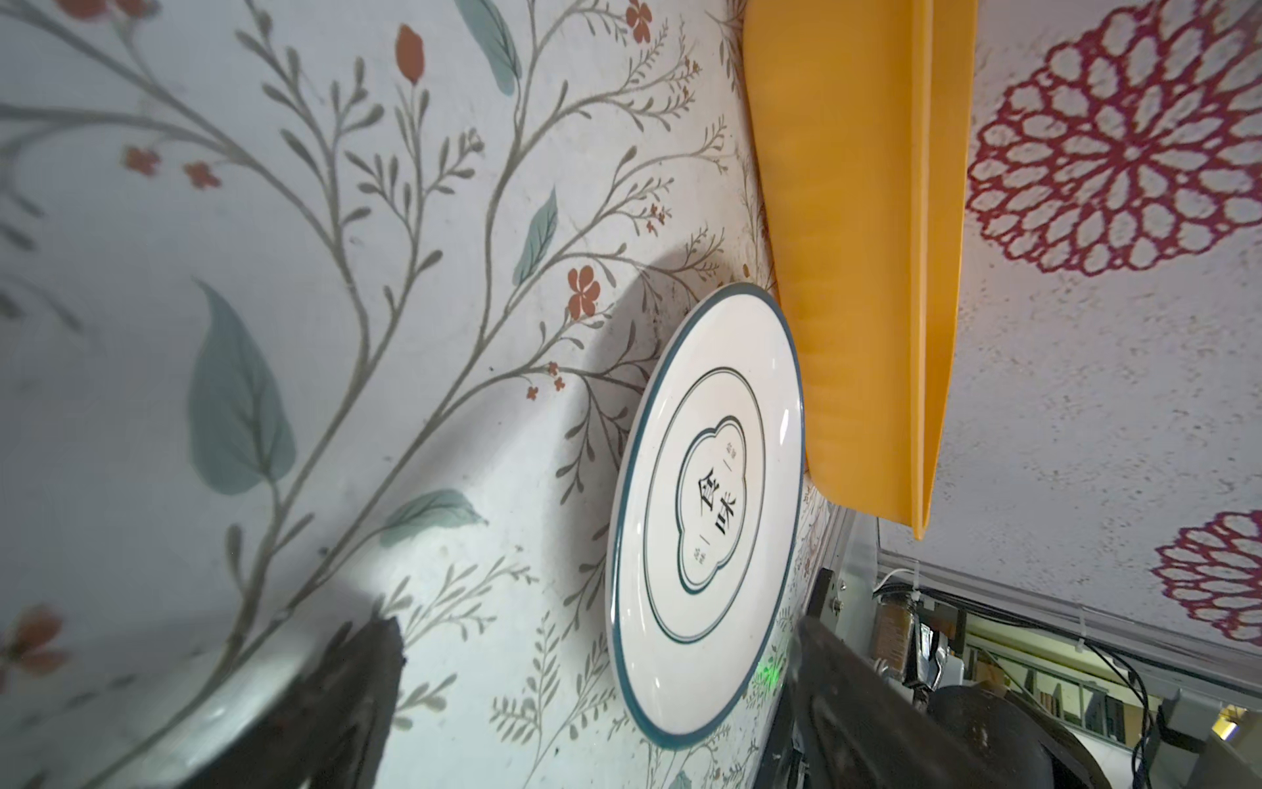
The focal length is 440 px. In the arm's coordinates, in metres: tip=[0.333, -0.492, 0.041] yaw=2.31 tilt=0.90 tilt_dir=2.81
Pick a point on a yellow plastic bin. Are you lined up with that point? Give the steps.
Yellow plastic bin: pixel (856, 70)
Spot straight below the gripper: (491, 588)
Offset right in the image ≈ 0.131 m
Offset up in the image ≈ 0.158 m
Image right, in the arm's axes = (cos(yaw), sin(yaw)) = (cos(2.31), sin(2.31)) = (-0.674, 0.739)
Image up, in the arm's axes = (-sin(yaw), cos(yaw)) = (-0.739, -0.674)
Move = offset right × image right + offset up × image up = 0.131 × (-0.674, 0.739) + 0.158 × (-0.739, -0.674) = (-0.205, -0.010) m
Target = tip + move = (0.333, -0.492) + (-0.205, -0.010) = (0.128, -0.502) m
Distance to move = √((-0.205)² + (-0.010)²) = 0.205 m
Lined up (within 0.02 m)? 0.205 ≥ 0.02, so no
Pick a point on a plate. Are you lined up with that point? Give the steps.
Plate: pixel (707, 497)
Spot straight below the gripper: (491, 588)
Offset right in the image ≈ 0.117 m
Offset up in the image ≈ -0.004 m
Image right, in the arm's axes = (cos(yaw), sin(yaw)) = (cos(2.31), sin(2.31)) = (-0.674, 0.739)
Image up, in the arm's axes = (-sin(yaw), cos(yaw)) = (-0.739, -0.674)
Move = offset right × image right + offset up × image up = 0.117 × (-0.674, 0.739) + (-0.004) × (-0.739, -0.674) = (-0.076, 0.089) m
Target = tip + move = (0.333, -0.492) + (-0.076, 0.089) = (0.257, -0.403) m
Distance to move = √((-0.076)² + 0.089²) = 0.117 m
Lined up (within 0.02 m)? 0.117 ≥ 0.02, so no
